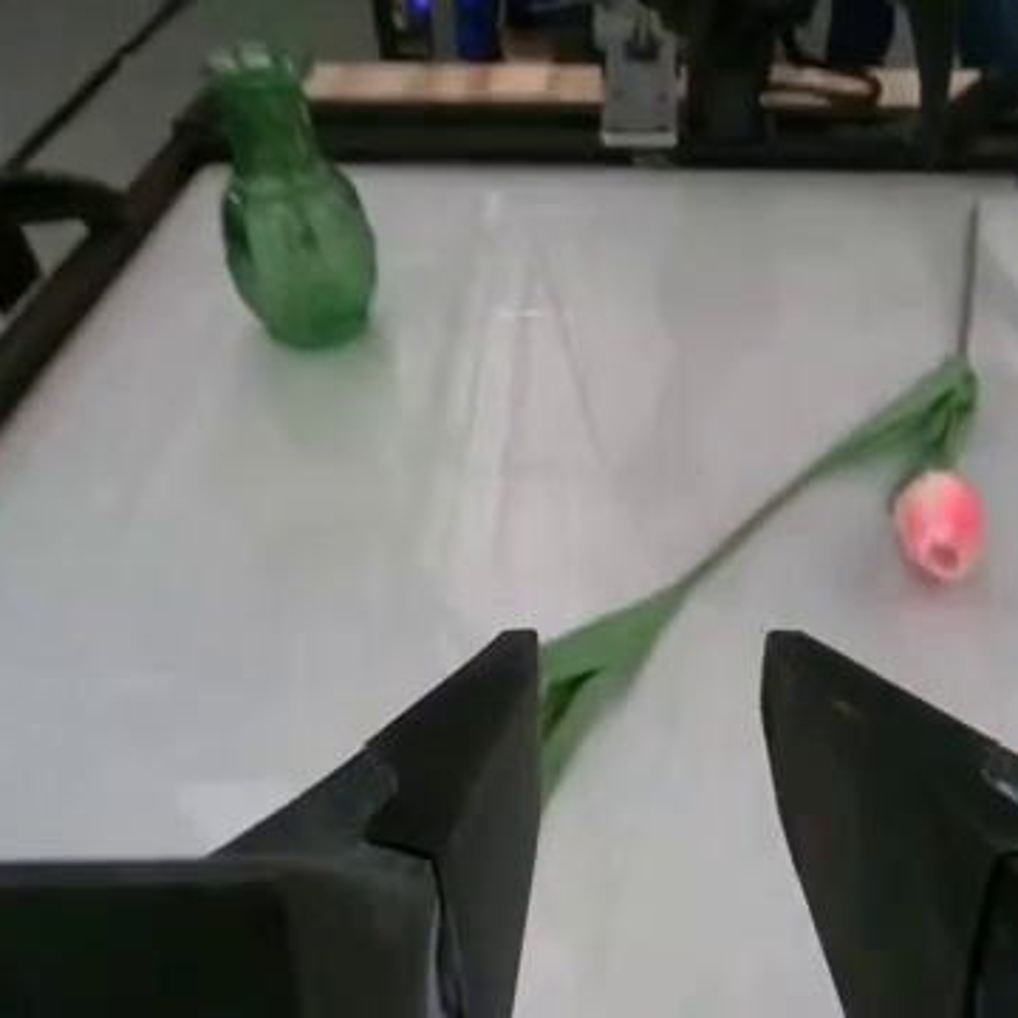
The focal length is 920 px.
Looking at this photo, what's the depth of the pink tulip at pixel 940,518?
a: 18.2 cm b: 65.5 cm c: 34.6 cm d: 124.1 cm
c
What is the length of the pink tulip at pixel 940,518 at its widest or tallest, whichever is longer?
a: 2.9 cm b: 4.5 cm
b
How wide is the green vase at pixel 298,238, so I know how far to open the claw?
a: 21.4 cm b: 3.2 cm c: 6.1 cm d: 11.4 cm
c
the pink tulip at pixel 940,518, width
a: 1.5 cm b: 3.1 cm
b
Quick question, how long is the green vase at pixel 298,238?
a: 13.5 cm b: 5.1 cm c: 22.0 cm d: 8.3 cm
a
